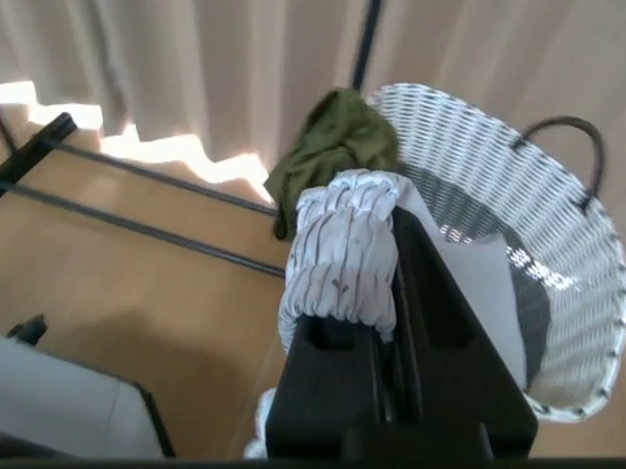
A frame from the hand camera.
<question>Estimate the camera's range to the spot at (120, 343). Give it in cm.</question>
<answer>78.2cm</answer>
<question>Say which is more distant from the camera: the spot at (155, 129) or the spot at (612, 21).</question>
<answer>The spot at (155, 129)</answer>
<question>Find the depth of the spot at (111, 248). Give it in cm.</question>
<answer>88.6cm</answer>
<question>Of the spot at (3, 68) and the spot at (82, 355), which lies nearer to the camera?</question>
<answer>The spot at (82, 355)</answer>
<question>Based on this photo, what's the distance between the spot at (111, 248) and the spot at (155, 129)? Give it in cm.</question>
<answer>32.8cm</answer>
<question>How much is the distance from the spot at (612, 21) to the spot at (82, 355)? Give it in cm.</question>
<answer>105.8cm</answer>
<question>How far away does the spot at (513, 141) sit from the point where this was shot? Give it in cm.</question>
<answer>61.4cm</answer>
